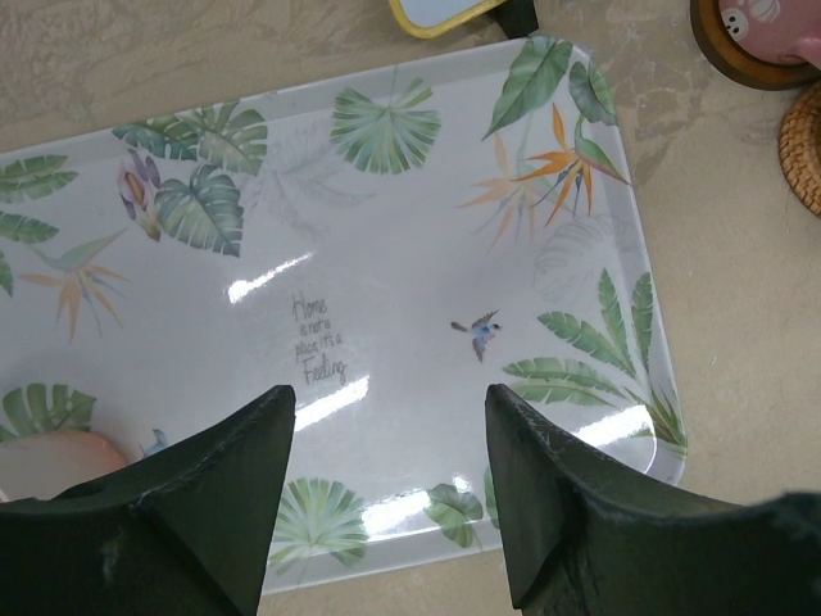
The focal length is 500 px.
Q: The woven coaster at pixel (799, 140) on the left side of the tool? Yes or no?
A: no
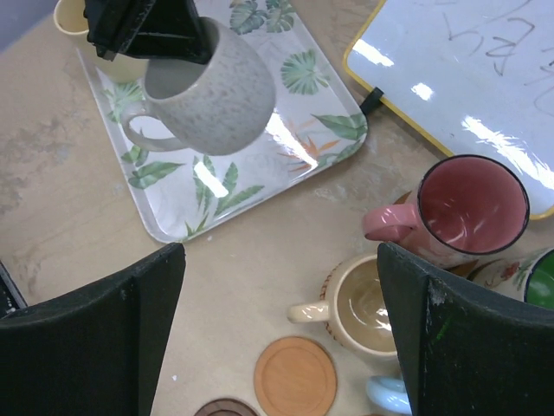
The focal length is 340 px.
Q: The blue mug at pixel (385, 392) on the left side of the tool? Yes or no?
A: no
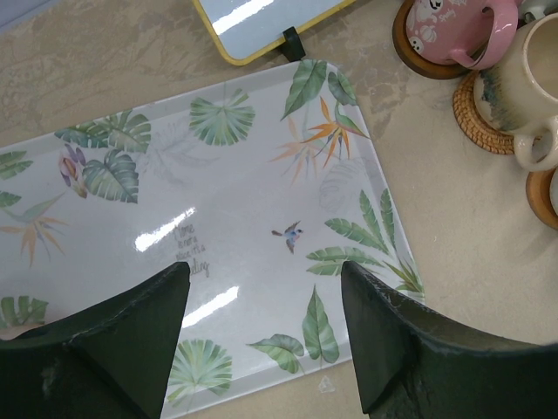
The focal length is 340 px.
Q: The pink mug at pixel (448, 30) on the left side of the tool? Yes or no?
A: no
